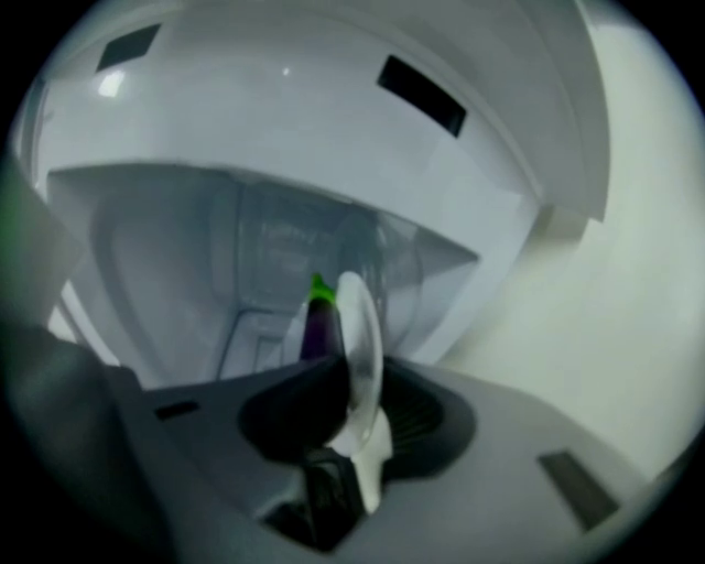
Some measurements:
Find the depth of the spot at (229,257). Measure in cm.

23.0 cm or so.

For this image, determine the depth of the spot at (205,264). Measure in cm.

Maybe 18.3 cm.

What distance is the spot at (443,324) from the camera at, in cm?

7.2 cm from the camera.

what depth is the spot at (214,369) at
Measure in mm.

That's 179 mm.

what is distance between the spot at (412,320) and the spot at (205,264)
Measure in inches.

I get 10.2 in.

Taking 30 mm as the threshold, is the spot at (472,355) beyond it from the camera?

yes

